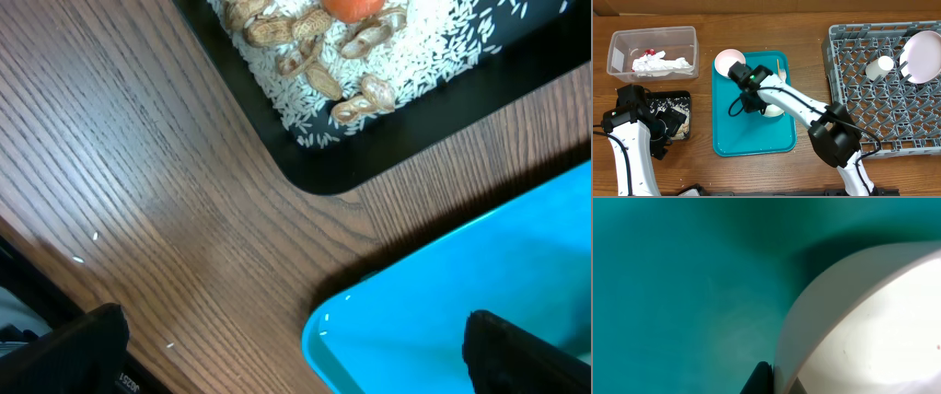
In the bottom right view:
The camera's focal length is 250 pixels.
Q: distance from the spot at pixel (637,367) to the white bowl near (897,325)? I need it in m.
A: 0.151
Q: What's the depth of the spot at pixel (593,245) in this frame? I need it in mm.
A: 127
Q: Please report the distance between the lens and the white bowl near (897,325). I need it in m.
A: 0.122
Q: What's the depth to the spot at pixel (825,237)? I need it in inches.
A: 4.6
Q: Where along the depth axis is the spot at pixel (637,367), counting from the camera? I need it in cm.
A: 15.4
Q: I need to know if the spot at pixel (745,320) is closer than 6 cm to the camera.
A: No.
